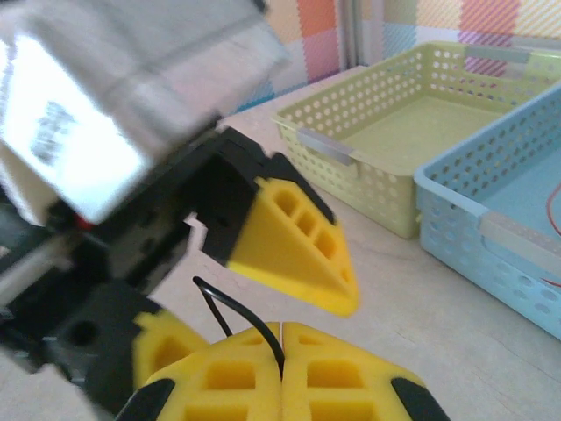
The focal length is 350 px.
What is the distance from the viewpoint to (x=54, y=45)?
0.054m

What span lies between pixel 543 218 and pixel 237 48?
351mm

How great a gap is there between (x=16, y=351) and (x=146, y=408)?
62 millimetres

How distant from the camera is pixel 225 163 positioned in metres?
0.124

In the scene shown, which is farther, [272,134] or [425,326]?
[272,134]

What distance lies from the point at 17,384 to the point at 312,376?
33.3cm

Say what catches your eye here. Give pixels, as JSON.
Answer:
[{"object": "black cable", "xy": [242, 310]}]

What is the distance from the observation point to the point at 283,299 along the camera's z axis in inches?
11.89

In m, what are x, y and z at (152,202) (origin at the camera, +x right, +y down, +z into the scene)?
(-0.037, -0.003, 0.104)

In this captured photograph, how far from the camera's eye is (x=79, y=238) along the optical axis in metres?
0.098

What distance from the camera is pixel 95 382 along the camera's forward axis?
0.077 m

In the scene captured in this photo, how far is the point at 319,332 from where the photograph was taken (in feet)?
0.272

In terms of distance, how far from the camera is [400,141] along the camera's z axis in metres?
0.456

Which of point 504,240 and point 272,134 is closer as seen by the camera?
point 504,240

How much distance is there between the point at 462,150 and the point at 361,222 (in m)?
0.117

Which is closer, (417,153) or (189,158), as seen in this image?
(189,158)

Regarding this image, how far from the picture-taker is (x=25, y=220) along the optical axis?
0.102 metres

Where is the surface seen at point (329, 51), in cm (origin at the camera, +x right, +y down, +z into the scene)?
(11.5, -35.0, 74.9)
